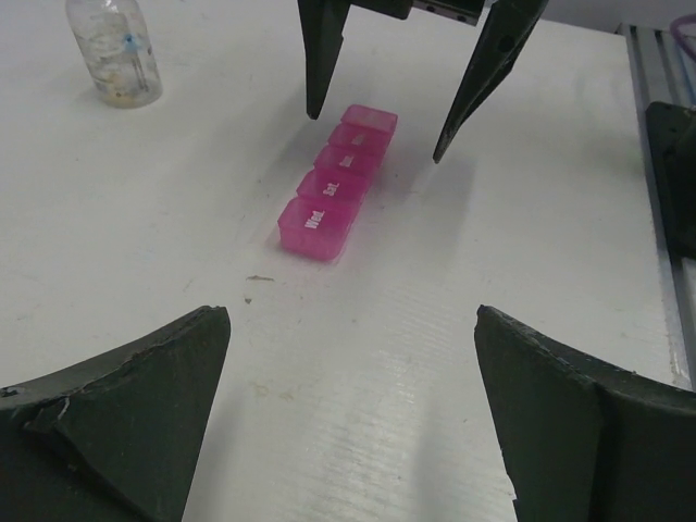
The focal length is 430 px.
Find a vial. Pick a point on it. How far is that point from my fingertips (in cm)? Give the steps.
Where the fingertips would meet: at (348, 317), depth ≈ 14.9 cm
Vial: at (110, 27), depth ≈ 30.1 cm
Ahead = object depth − fingertip depth = 30.1 − 14.9 = 15.2 cm
Right of the fingertips ≈ -17.0 cm
Down from the fingertips ≈ -18.8 cm
Distance = √(ahead² + right² + down²) = √(15.2² + (-17.0)² + (-18.8)²) = 29.6 cm
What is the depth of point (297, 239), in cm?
25.0
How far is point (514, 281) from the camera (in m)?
0.26
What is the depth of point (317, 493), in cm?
18.1
